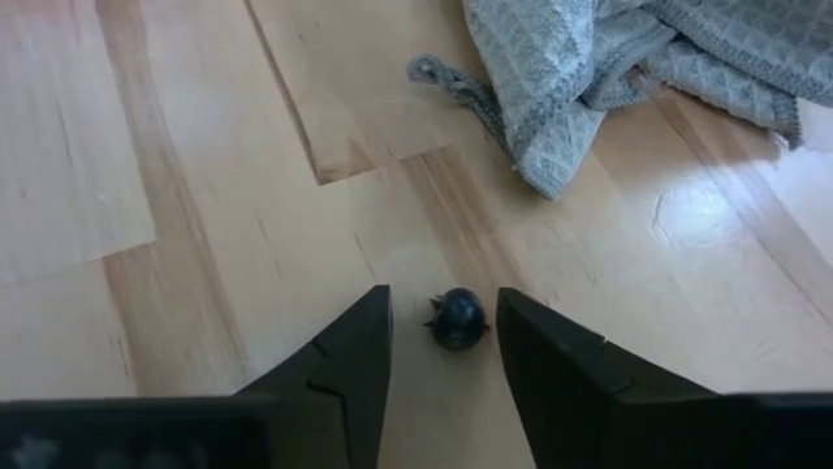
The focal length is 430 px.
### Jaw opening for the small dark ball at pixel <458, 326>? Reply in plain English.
From the image, the width of the small dark ball at pixel <458, 326> is estimated at 0.014 meters.

